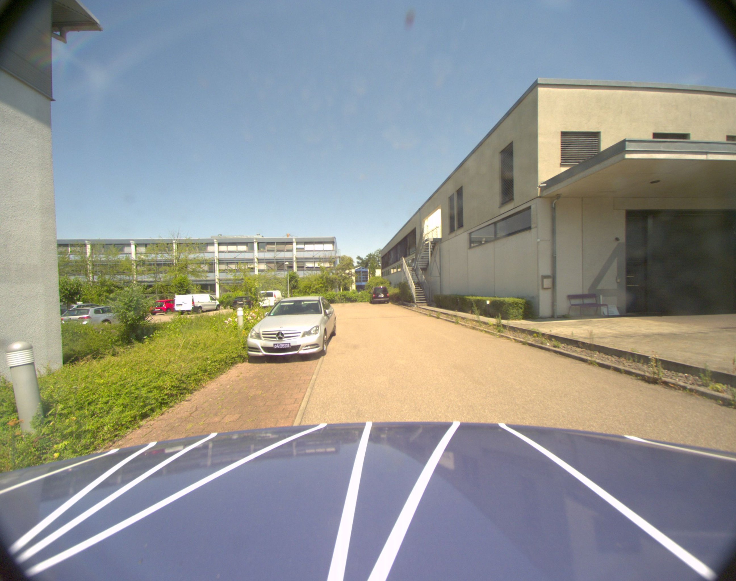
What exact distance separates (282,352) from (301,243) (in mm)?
38177

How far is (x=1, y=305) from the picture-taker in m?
5.24

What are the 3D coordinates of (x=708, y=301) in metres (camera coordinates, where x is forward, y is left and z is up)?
(11.06, -14.52, -0.33)

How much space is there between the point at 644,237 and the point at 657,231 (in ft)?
2.30

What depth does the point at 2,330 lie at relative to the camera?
5.25 meters

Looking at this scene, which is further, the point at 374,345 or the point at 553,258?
the point at 553,258

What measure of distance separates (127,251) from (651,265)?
56.5 meters

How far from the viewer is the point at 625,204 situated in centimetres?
1018

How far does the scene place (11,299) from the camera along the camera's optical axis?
5.40 meters

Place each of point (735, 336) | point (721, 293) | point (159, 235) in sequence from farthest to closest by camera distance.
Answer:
point (159, 235) → point (721, 293) → point (735, 336)

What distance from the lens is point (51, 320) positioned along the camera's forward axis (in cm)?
608

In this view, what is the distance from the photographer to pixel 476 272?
48.5ft

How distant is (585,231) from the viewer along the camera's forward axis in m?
10.1

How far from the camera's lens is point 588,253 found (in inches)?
398

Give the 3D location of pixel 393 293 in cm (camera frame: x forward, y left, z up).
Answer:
(2735, -251, -1)

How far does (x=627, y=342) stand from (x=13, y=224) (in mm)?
14237

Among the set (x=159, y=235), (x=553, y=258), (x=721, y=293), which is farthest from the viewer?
(x=159, y=235)

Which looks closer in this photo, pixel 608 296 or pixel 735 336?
pixel 735 336

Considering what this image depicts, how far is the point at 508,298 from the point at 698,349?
641 cm

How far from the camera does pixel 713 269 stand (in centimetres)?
1104

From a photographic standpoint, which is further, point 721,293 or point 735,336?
point 721,293

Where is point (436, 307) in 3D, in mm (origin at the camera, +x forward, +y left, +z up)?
(18234, -4735, -962)

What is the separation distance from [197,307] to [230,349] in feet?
73.3
